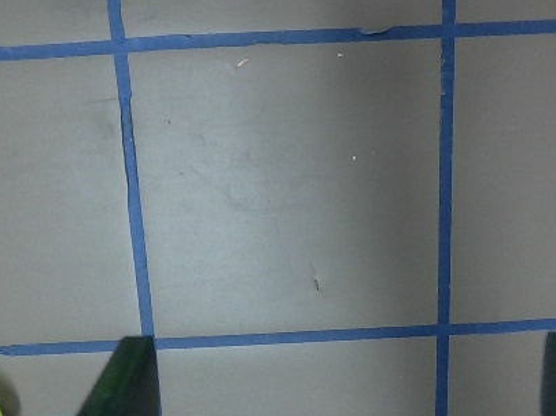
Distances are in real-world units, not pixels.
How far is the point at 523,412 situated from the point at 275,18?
38.7 centimetres

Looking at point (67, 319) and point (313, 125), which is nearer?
point (313, 125)

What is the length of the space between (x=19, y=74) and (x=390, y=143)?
0.913 feet

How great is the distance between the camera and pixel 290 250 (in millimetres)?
509

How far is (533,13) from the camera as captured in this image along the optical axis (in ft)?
1.497

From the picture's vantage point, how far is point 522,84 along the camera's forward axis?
47.1 centimetres

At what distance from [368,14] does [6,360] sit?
0.398m

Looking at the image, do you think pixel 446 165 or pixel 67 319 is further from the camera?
pixel 67 319

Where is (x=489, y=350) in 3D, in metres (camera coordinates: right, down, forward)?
(0.176, 0.119, 0.531)

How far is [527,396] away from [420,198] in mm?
201

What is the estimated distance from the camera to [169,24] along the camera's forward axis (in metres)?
0.462

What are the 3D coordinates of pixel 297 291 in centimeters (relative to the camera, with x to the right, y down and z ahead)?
(1.6, 6.7, 51.8)

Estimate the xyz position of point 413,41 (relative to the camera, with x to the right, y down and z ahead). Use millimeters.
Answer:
(99, -122, 463)

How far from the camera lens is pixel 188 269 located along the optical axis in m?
0.514

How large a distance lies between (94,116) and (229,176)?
110 mm

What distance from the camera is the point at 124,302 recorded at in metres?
0.522

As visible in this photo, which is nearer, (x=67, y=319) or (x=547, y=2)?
(x=547, y=2)

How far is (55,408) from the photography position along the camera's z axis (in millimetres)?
549

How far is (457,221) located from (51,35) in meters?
0.335

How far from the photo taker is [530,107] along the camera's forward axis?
0.475 metres

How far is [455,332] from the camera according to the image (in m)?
0.527
